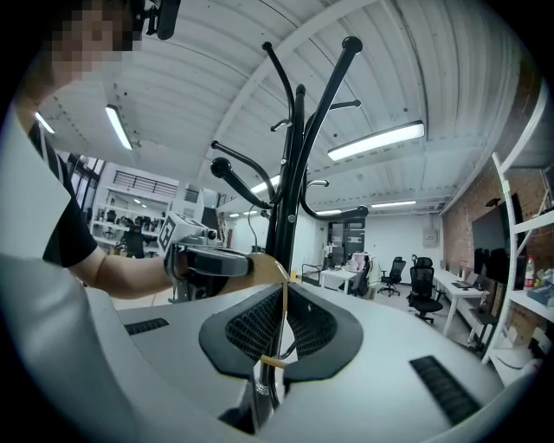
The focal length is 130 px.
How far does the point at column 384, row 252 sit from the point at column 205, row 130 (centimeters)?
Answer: 632.0 centimeters
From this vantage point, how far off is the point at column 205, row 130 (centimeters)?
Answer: 176.3 centimeters
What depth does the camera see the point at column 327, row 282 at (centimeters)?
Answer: 299.5 centimeters
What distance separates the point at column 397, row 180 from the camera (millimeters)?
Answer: 2389 millimeters
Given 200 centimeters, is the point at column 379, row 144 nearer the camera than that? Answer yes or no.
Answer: yes
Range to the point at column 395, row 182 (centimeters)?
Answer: 251.9 centimeters
